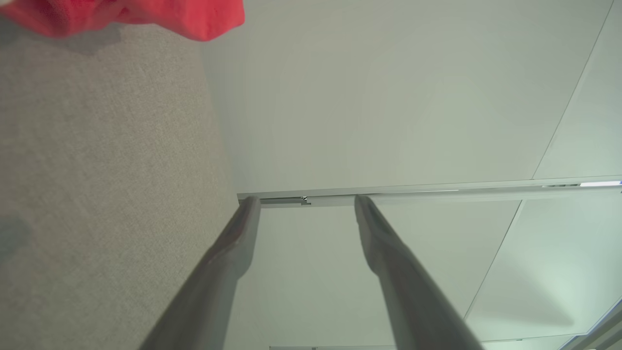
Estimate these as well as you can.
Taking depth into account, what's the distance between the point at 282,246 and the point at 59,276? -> Close to 82.4 centimetres.
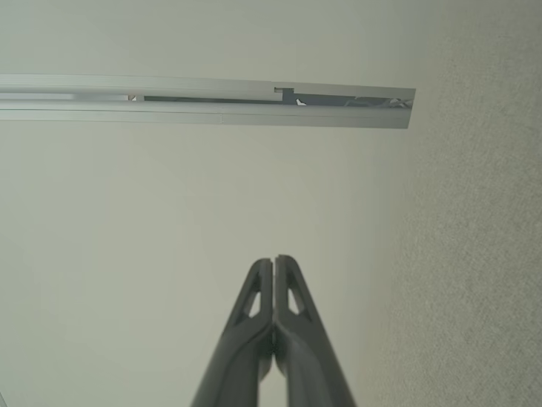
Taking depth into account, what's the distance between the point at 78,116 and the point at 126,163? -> Close to 11.2 centimetres.
